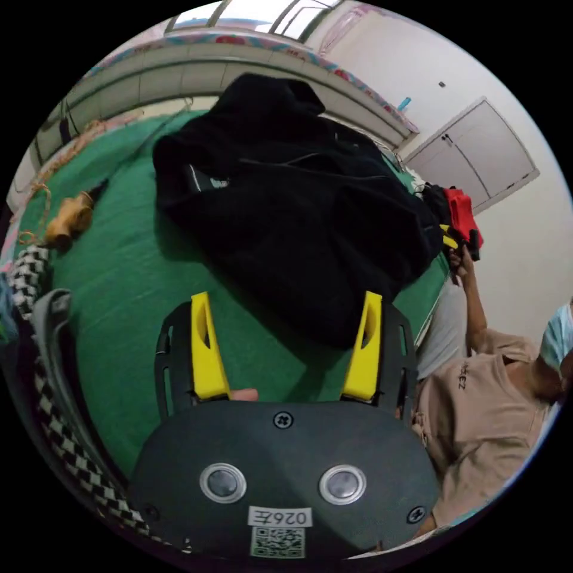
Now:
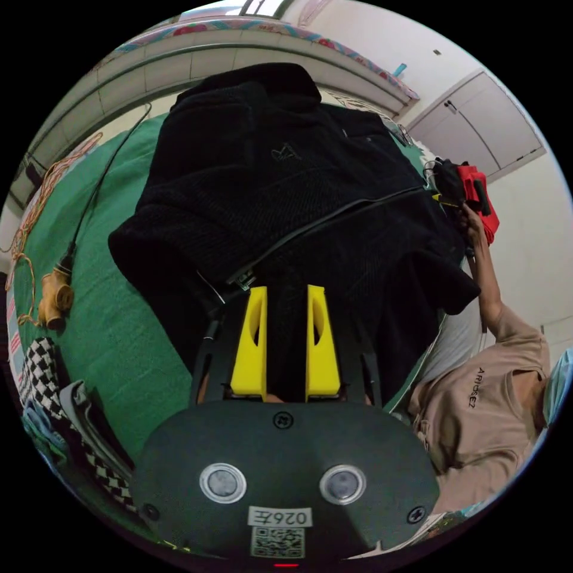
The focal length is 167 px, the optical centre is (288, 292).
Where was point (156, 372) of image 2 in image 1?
[157, 294]
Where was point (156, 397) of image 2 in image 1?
[146, 323]
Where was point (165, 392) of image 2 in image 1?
[159, 317]
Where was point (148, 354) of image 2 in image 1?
[155, 274]
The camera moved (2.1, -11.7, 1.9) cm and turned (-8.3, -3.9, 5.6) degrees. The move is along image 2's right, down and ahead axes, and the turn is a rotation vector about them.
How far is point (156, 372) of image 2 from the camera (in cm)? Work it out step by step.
In image 1: (157, 294)
Lens distortion: too large to triangulate
Estimated depth: about 17.0 cm
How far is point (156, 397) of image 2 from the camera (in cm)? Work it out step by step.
In image 1: (146, 323)
Lens distortion: too large to triangulate
Estimated depth: about 16.3 cm
